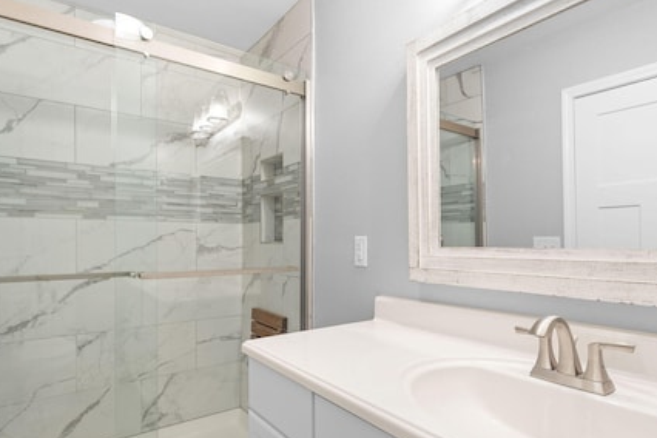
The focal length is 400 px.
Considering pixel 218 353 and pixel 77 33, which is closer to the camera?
pixel 77 33

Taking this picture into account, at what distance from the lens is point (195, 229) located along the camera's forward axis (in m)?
1.86

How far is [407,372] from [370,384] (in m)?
0.12

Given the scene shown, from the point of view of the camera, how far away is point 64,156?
6.11ft

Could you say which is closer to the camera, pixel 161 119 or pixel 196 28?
pixel 161 119

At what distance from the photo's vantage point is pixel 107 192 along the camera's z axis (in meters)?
1.85

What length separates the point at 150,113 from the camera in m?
1.62

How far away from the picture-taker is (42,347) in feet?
5.88

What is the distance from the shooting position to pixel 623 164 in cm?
78

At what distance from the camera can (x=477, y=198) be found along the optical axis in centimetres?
107

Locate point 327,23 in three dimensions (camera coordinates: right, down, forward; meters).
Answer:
(0.01, -0.81, 1.72)

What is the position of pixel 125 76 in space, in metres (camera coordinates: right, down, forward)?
(-0.74, -0.52, 1.58)

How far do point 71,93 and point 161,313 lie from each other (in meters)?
1.05

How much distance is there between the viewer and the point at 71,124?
1.88 metres

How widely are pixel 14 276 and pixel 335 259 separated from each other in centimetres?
134

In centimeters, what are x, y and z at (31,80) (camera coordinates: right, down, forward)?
(-124, -57, 182)

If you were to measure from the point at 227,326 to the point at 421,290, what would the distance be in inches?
45.0

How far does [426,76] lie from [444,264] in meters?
0.57

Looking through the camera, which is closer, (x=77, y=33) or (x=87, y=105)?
(x=77, y=33)

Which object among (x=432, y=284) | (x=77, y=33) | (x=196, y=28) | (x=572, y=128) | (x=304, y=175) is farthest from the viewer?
(x=196, y=28)

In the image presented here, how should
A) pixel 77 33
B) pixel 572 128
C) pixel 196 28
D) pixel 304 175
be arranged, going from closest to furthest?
pixel 572 128 → pixel 77 33 → pixel 304 175 → pixel 196 28

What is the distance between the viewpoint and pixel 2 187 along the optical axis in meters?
1.75

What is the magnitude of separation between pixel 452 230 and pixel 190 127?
124cm
